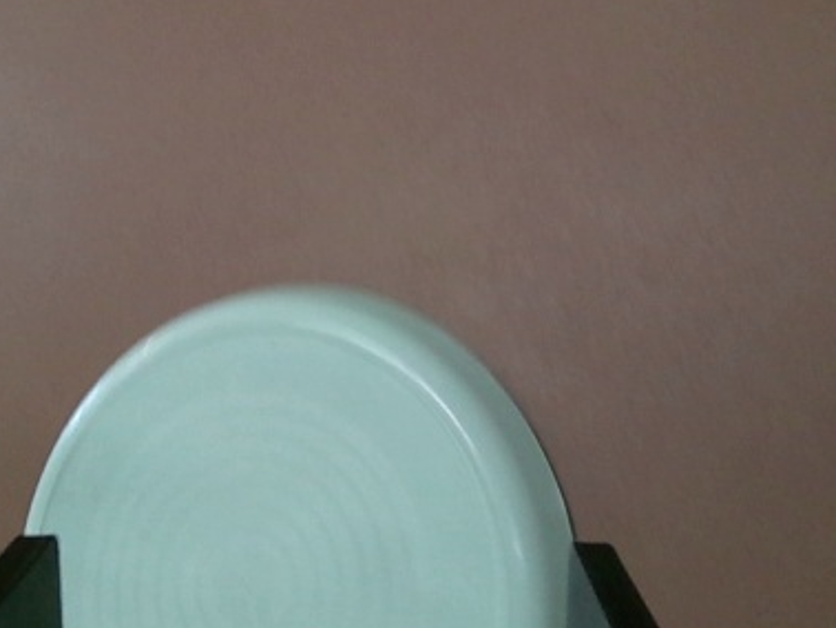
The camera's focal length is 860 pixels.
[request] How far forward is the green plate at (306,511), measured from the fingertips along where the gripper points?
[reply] 6.7 cm
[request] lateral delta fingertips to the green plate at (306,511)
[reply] 0.7 cm to the left
